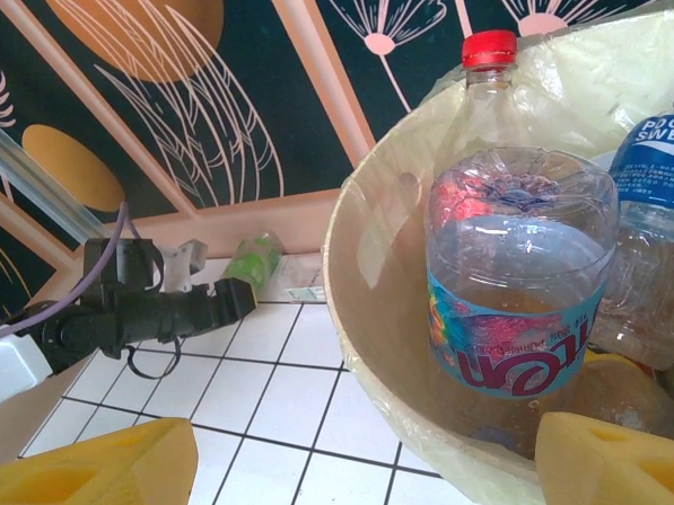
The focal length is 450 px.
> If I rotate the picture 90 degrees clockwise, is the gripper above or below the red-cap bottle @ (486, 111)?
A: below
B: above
B: above
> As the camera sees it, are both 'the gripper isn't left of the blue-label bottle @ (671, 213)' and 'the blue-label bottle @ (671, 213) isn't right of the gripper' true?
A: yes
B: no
B: no
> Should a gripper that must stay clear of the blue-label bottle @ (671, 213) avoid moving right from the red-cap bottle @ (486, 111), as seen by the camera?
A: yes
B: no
A: yes
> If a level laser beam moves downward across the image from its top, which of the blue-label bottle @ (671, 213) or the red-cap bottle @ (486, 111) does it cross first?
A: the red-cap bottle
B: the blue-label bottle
A: the red-cap bottle
